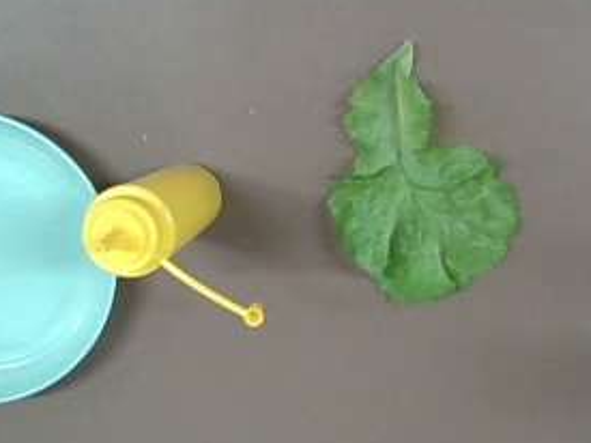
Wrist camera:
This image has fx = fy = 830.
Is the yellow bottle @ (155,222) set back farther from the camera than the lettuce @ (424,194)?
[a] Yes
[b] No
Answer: [b] No
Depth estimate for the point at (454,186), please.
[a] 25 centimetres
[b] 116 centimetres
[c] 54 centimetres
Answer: [c] 54 centimetres
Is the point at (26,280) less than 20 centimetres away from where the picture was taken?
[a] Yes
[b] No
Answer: [b] No
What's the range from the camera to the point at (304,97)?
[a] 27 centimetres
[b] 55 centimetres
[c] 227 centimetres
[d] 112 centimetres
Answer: [b] 55 centimetres
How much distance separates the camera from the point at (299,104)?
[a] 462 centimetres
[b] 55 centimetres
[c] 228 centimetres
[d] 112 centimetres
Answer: [b] 55 centimetres
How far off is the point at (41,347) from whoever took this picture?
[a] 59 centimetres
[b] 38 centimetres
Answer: [a] 59 centimetres
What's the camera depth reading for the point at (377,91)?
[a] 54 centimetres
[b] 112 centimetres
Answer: [a] 54 centimetres
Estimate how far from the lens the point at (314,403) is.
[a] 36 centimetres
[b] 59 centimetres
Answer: [b] 59 centimetres
